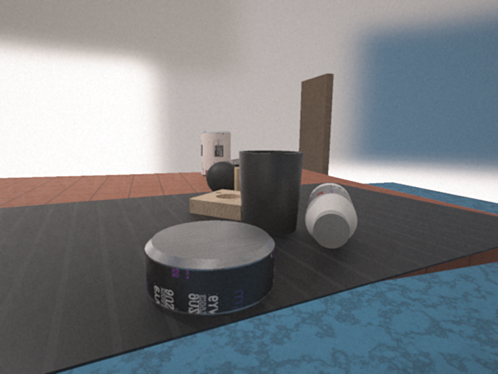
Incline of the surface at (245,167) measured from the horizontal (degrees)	88 deg
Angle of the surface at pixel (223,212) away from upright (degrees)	0 deg
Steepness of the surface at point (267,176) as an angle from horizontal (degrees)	88 deg
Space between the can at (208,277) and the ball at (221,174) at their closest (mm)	253 mm
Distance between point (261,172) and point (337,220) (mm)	89 mm
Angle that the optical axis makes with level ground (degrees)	10 deg
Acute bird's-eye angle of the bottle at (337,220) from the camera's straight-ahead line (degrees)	13 deg
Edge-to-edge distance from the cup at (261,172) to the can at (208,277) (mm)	70 mm
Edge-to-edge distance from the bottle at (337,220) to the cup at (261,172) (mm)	9 mm
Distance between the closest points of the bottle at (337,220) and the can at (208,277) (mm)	53 mm
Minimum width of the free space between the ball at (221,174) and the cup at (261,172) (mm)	138 mm
